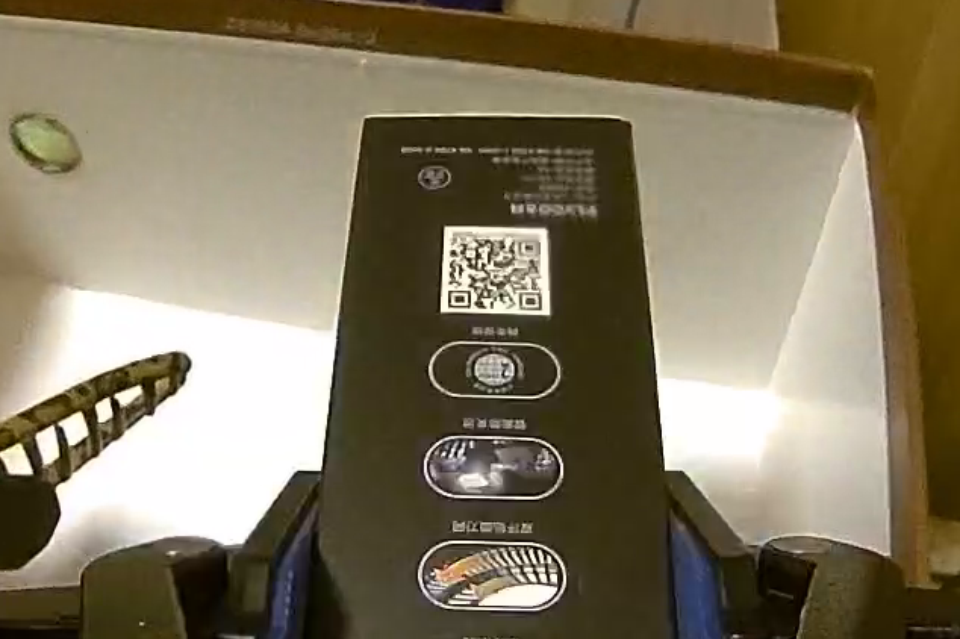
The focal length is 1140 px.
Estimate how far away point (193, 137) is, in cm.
26.8
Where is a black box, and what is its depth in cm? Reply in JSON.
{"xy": [494, 607], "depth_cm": 10.8}
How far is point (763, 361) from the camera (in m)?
0.291
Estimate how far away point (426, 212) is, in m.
0.147
